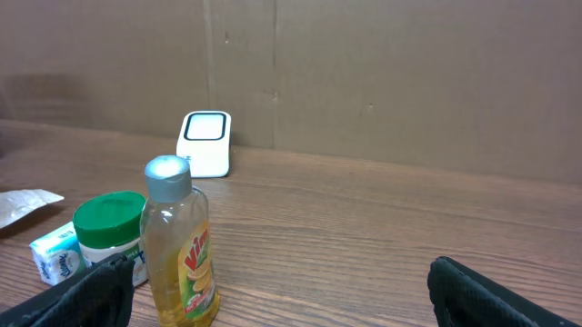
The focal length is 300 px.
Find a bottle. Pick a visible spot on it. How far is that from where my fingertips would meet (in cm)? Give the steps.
Where the fingertips would meet: at (287, 270), depth ~ 9.5 cm
Bottle: at (175, 227), depth ~ 21.3 cm
Ahead = object depth - fingertip depth = 21.3 - 9.5 = 11.8 cm
Right of the fingertips ~ -8.2 cm
Down from the fingertips ~ 1.3 cm
Distance = sqrt(ahead**2 + right**2 + down**2) = sqrt(11.8**2 + (-8.2)**2 + 1.3**2) = 14.4 cm
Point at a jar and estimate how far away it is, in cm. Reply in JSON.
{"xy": [107, 216], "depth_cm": 27.9}
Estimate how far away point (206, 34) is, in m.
0.589
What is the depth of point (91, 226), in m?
0.266
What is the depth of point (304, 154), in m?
0.630
